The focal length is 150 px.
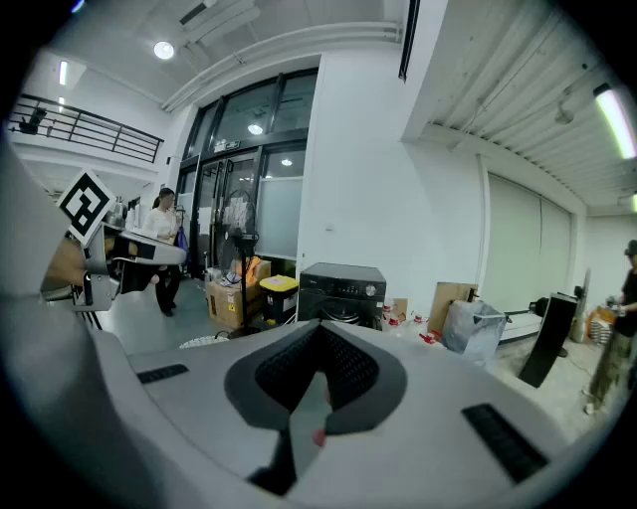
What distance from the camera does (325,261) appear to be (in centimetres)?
176.9

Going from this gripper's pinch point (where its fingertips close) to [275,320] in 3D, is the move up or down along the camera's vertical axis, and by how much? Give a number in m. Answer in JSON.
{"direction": "down", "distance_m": 0.782}

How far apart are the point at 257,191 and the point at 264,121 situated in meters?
1.490

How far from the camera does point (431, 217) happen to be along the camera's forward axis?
1470 mm

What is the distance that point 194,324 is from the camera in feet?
4.446

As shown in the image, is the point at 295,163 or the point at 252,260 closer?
the point at 252,260

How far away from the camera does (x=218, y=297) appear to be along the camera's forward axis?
1.470m

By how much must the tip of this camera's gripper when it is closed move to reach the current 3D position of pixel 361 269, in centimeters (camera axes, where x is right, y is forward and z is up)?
(35.7, 117.1, -11.9)

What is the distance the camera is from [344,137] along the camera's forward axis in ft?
5.274

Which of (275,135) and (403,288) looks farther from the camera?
(275,135)

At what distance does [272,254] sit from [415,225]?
2034 mm

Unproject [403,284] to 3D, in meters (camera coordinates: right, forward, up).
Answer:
(0.948, 1.594, -0.402)

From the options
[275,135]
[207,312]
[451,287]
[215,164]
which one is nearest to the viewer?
[451,287]

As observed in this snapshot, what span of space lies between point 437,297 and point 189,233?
14.642ft

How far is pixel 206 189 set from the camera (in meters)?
2.574

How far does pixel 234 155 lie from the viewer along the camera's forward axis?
234.7 centimetres

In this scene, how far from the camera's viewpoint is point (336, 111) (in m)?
1.592

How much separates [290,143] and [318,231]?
5.167 feet

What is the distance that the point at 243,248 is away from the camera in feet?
3.956

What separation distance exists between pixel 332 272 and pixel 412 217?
1.152m

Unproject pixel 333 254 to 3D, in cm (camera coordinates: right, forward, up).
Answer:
(14.5, 174.5, -5.7)

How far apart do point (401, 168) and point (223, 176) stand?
294.6 cm

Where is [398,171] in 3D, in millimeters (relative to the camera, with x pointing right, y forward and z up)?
(887, 1511, 907)

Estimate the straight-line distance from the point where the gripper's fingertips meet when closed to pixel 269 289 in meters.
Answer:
1.622

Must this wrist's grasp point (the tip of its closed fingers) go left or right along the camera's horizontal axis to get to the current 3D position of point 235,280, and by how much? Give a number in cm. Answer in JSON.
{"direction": "left", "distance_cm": 103.5}

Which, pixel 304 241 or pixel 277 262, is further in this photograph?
pixel 277 262

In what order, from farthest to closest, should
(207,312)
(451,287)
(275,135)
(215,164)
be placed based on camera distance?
1. (215,164)
2. (275,135)
3. (207,312)
4. (451,287)
